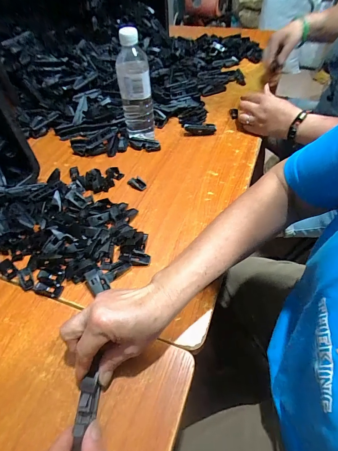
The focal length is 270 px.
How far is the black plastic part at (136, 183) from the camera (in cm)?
52.6
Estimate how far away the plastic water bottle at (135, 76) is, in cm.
55.7
